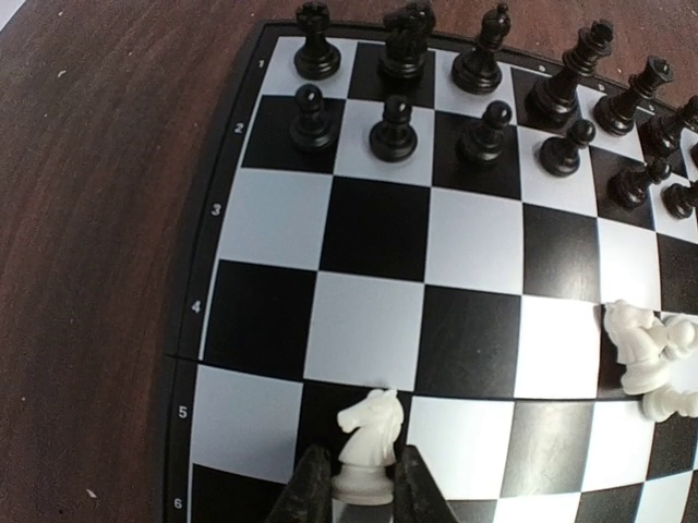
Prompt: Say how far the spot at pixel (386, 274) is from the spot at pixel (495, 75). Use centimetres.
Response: Approx. 8.5 centimetres.

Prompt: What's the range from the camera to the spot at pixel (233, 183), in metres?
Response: Approx. 0.114 metres.

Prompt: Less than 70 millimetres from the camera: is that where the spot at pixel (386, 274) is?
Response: No.

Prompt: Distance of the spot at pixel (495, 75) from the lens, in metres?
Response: Approx. 0.117 metres.

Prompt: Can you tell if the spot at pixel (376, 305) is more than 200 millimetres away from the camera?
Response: No.

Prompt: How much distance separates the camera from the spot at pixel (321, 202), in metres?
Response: Approx. 0.112 metres.

